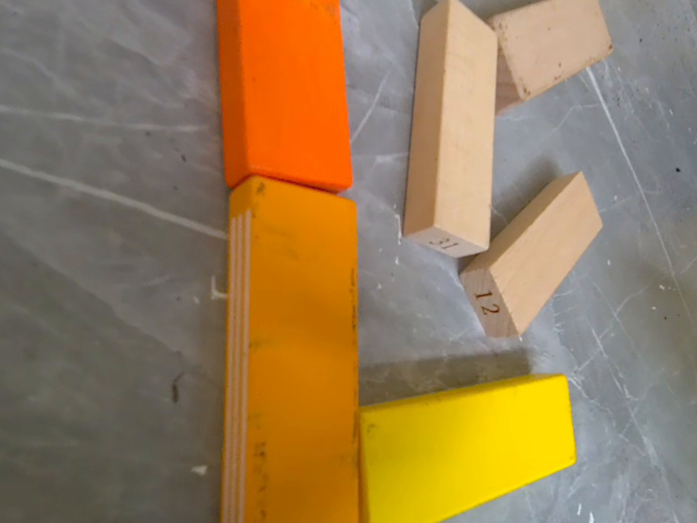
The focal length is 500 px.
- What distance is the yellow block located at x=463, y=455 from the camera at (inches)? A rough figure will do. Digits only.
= 5
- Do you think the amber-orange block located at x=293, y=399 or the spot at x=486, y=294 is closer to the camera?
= amber-orange block located at x=293, y=399
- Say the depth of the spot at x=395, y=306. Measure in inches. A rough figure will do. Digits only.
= 6
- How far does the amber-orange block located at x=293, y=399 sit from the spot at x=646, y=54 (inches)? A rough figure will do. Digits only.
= 12
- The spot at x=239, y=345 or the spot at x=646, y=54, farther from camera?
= spot at x=646, y=54
